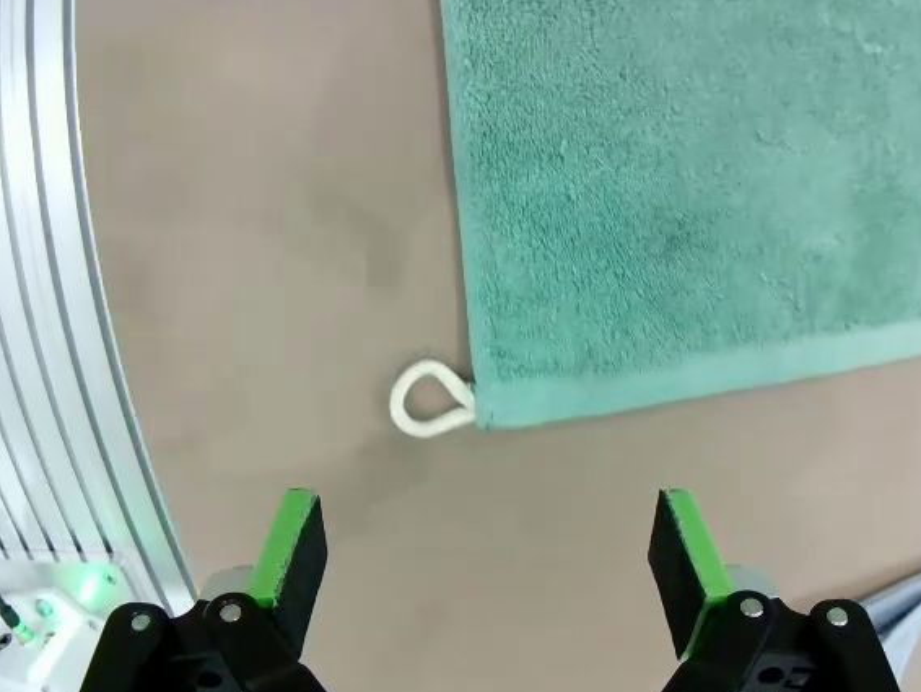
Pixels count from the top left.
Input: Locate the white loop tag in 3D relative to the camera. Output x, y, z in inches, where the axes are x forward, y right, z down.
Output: (8.3, -0.1, 0.9)
